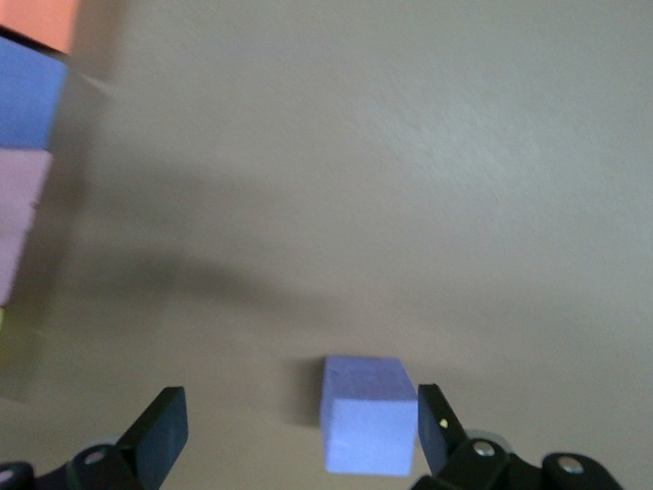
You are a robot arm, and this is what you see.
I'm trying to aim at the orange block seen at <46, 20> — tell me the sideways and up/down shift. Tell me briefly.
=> Jog 154 mm to the left and 183 mm up.
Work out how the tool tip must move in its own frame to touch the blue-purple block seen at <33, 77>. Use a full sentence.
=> Move the gripper 165 mm to the left, 152 mm up and 89 mm forward.
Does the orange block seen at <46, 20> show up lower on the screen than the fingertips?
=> No.
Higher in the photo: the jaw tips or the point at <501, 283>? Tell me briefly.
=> The point at <501, 283> is higher in the photo.
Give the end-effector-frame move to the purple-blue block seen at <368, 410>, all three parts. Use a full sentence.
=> The move is 38 mm to the right, 61 mm down and 93 mm forward.
